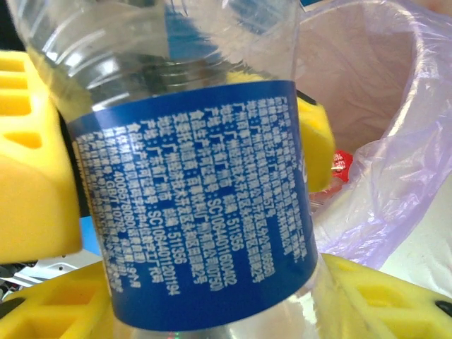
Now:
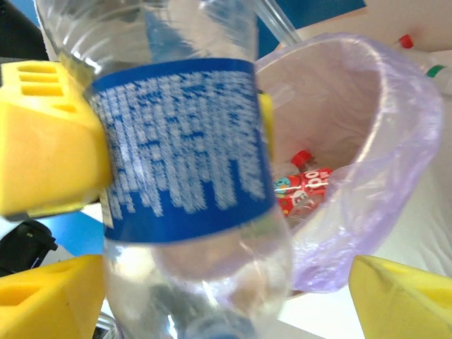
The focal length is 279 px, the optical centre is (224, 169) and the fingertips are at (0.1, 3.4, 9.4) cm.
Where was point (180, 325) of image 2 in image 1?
out of view
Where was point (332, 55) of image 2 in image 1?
[352, 21]
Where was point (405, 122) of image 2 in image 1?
[446, 90]
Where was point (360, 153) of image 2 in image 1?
[393, 126]
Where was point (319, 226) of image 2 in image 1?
[343, 211]
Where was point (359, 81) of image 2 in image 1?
[382, 51]
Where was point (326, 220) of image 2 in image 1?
[351, 204]
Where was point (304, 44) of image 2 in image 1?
[318, 10]
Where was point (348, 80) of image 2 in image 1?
[368, 51]
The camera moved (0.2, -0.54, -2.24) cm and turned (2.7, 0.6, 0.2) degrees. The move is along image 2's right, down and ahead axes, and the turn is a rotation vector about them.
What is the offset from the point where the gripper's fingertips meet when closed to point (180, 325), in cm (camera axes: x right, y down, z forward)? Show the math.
In image 1: out of view, so can't triangulate
Depth ≈ 7.5 cm
Right of the camera = (x − centre x) × depth ÷ focal length = (180 − 224) × 7.5 ÷ 279 = -1.2 cm
Down from the camera = (y − centre y) × depth ÷ focal length = (325 − 169) × 7.5 ÷ 279 = 4.2 cm
Offset = (right, down, depth) − fingertips = (-1.2, 4.2, 7.5) − (0.1, 3.4, 9.4) = (-1.3, 0.8, -1.9) cm
Would the fingertips close on that exact spot? yes
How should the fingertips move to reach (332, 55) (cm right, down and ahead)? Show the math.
In image 1: (352, 21)
Lens distortion: small
Without the rotation = (352, 21) rotated by (-2.7, -0.6, -0.2) degrees = (345, 38)
Shift in y = 38 − 55 = -17 px
Pixels from centre = 38 − 169 = -131 px
Depth = (focal length × move down − pixels from centre × move ahead) ÷ shift = (279 × (-0.54) − (-131) × (-2.24)) ÷ (-17) = (-150.66 − 293.44) ÷ (-17) = -444.1 ÷ (-17) = 26.1 cm
Right of the camera ≈ 10.3 cm
Down from the camera ≈ -10.8 cm
Offset = (right, down, depth) − fingertips = (10.3, -10.8, 26.1) − (0.1, 3.4, 9.4) = (10.2, -14.2, 16.7) cm
Would the fingertips close on that exact spot? no
